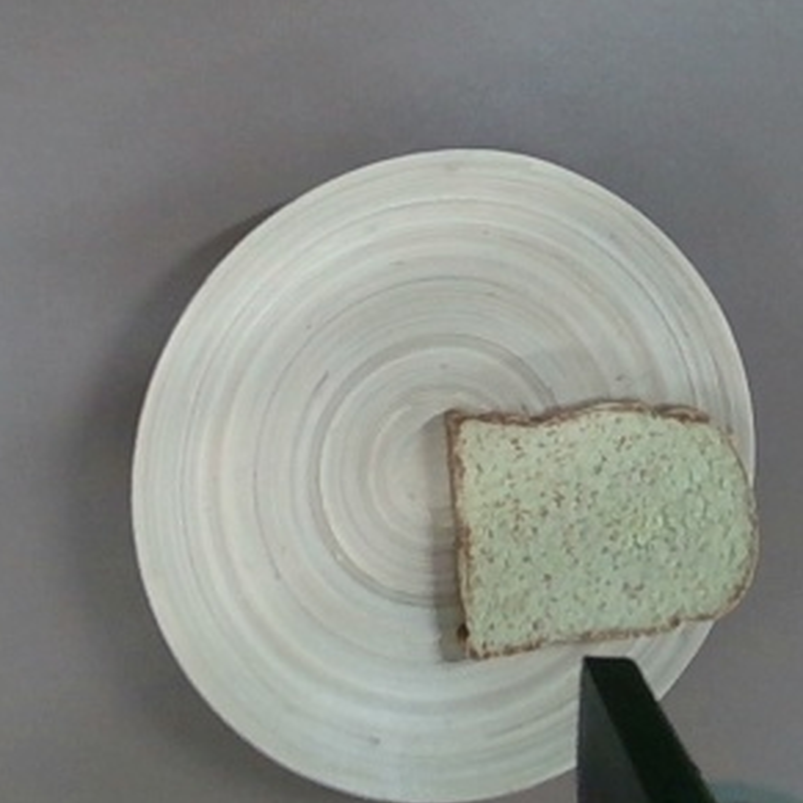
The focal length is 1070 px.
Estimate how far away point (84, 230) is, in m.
0.49
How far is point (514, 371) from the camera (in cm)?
52.6
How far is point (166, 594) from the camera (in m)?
0.46
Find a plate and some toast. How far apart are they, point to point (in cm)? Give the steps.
Plate: at (296, 470), depth ~ 49.8 cm
Toast: at (600, 528), depth ~ 51.0 cm
Offset across the image ~ 14.7 cm
Depth offset = 51.0 - 49.8 = 1.2 cm
Total distance = sqrt(offset across the image**2 + depth offset**2) = sqrt(14.7**2 + 1.2**2) = 14.7 cm
